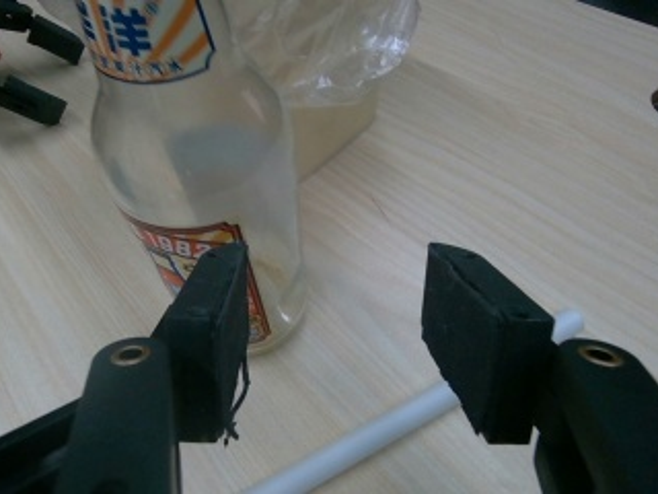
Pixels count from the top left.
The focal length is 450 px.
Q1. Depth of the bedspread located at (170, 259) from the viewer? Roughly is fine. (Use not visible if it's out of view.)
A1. not visible

